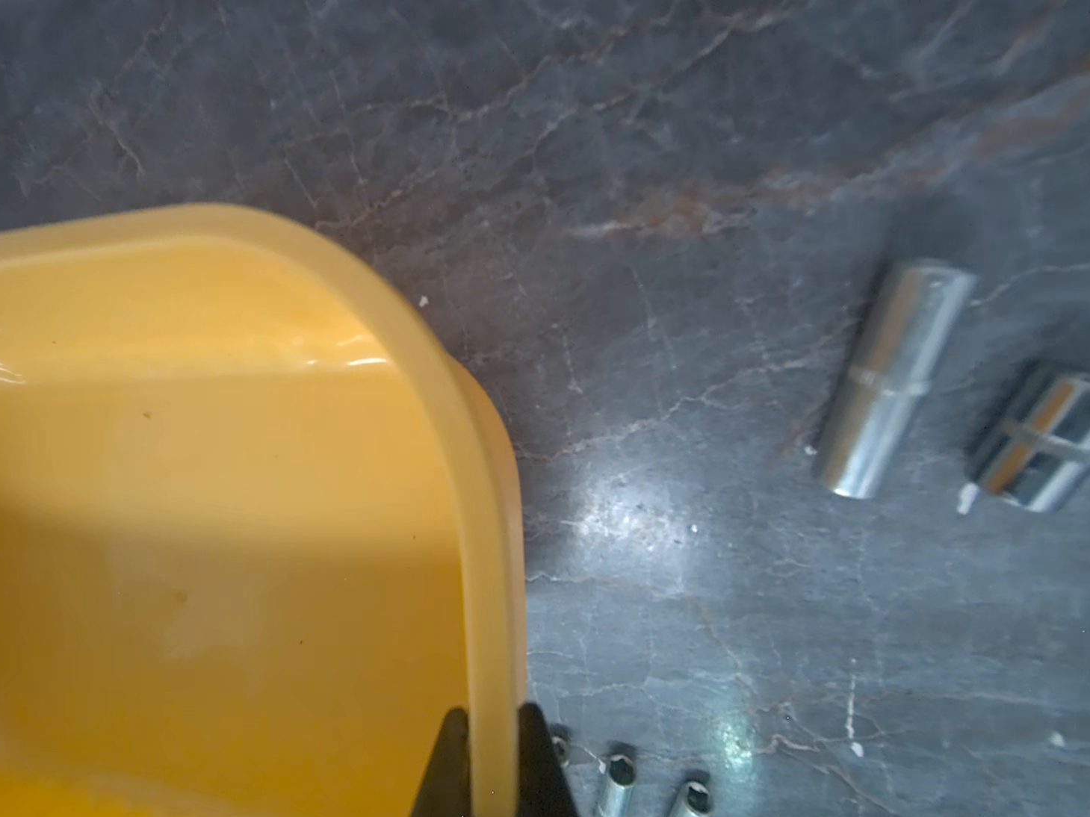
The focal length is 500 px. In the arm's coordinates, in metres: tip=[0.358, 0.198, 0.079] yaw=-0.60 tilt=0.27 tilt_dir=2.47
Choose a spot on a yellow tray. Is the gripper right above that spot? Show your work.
Yellow tray: pixel (154, 493)
Going straight down, the gripper lands at: (554, 520)
Gap right in the picture ≈ -0.126 m
Gap up in the picture ≈ 0.005 m
Picture right, in the arm's axes = (cos(yaw), sin(yaw)) = (cos(-0.60), sin(-0.60)) = (0.825, -0.565)
Picture up, in the arm's axes = (-sin(yaw), cos(yaw)) = (0.565, 0.825)
Move = gap right × picture right + gap up × picture up = -0.126 × (0.825, -0.565) + 0.005 × (0.565, 0.825) = (-0.101, 0.075) m
New position = tip + move = (0.358, 0.198) + (-0.101, 0.075) = (0.257, 0.273) m
Distance to move = √((-0.101)² + 0.075²) = 0.126 m
Lined up (within 0.02 m)? 0.126 ≥ 0.02, so no
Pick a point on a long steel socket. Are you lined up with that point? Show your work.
Long steel socket: pixel (926, 287)
Going straight down, the gripper lands at: (554, 520)
Gap right in the picture ≈ 0.071 m
Gap up in the picture ≈ 0.072 m
Picture right, in the arm's axes = (cos(yaw), sin(yaw)) = (cos(-0.60), sin(-0.60)) = (0.825, -0.565)
Picture up, in the arm's axes = (-sin(yaw), cos(yaw)) = (0.565, 0.825)
Move = gap right × picture right + gap up × picture up = 0.071 × (0.825, -0.565) + 0.072 × (0.565, 0.825) = (0.099, 0.019) m
New position = tip + move = (0.358, 0.198) + (0.099, 0.019) = (0.457, 0.217) m
Distance to move = √(0.099² + 0.019²) = 0.101 m
Lined up (within 0.02 m)? 0.101 ≥ 0.02, so no
